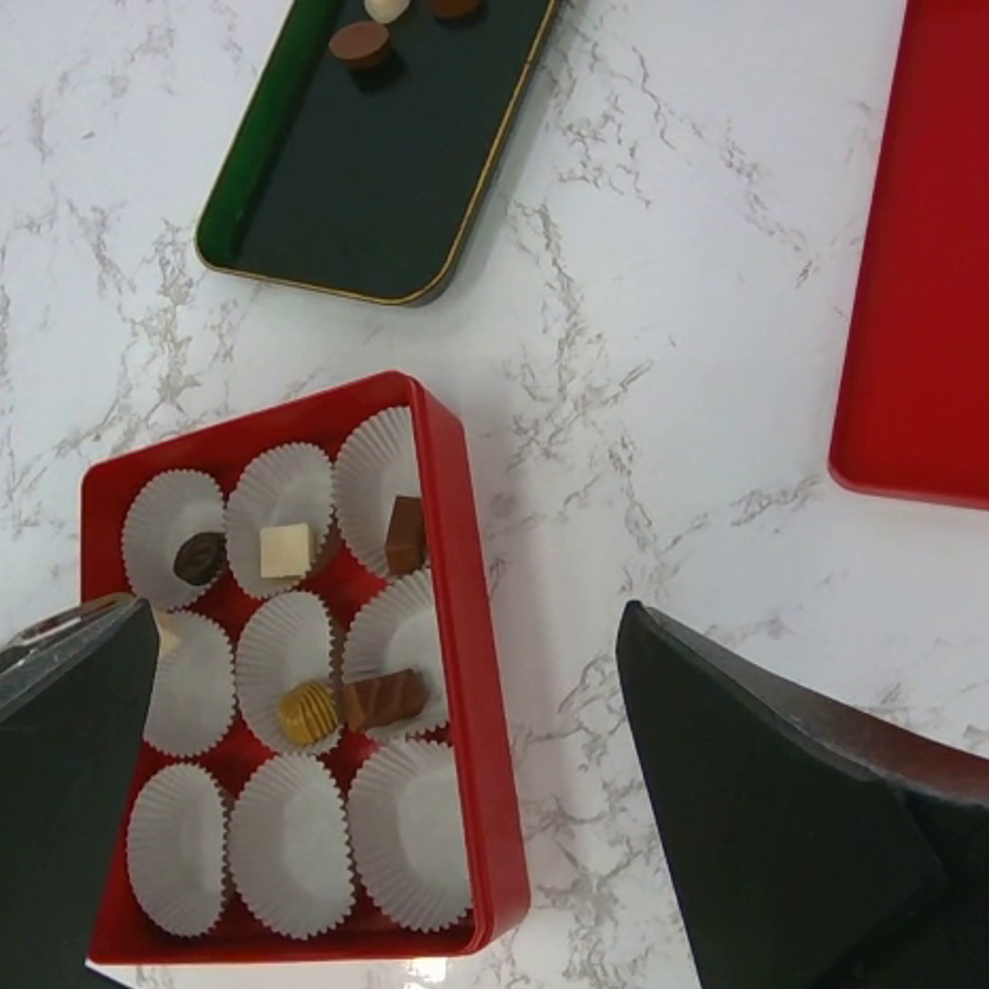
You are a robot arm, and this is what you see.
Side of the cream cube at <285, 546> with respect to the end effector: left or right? left
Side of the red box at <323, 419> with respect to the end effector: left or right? left
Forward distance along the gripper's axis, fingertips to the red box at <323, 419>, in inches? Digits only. 9.0
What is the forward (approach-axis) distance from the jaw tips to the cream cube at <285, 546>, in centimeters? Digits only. 18.8
